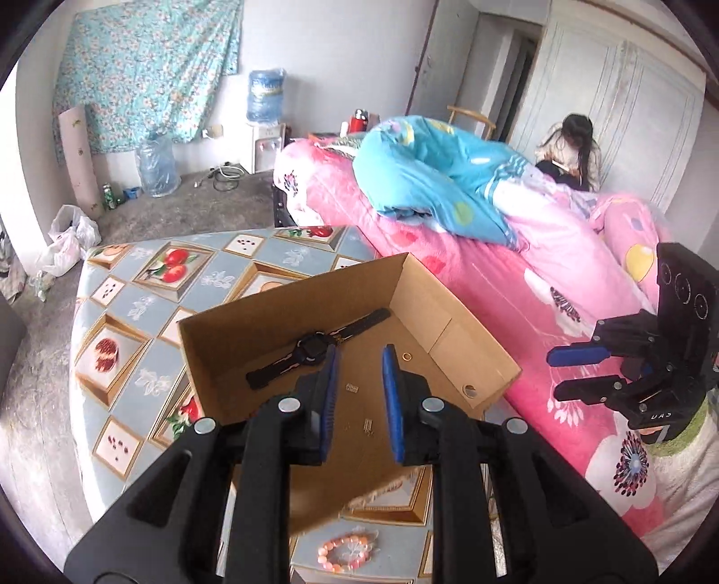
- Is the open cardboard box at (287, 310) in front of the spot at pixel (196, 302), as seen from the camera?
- yep
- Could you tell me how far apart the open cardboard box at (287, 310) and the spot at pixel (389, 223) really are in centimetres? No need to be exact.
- 33 cm
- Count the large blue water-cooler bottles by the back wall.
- There are two large blue water-cooler bottles.
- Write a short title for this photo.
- Robot grippers in a bedroom
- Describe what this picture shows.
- Black gripper jaws with blue tips reach toward an open cardboard box holding a black watch and a few tiny items on a patterned tabletop, with another gripper at the right, a bed with pink and blue bedding, and a dark-haired person sitting in the background.
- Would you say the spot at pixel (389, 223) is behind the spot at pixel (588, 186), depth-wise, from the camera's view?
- nope
